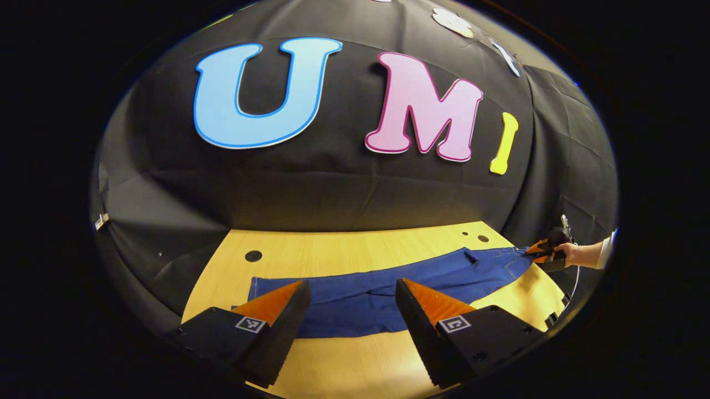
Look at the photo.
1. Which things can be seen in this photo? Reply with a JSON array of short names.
["blue letter U", "pink letter M", "yellow letter I", "black cloth backdrop", "light wooden table", "blue fabric garment", "gripper jaws with orange parts", "hand holding a black and orange device"]
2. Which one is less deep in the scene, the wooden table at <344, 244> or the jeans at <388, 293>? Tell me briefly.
The jeans is closest.
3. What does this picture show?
A fisheye view from a gripper shows blue fabric spread on a light wooden table, with a hand holding a device at the right and large colourful letters on a black cloth backdrop.
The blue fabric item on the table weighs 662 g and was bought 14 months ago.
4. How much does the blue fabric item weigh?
662 g
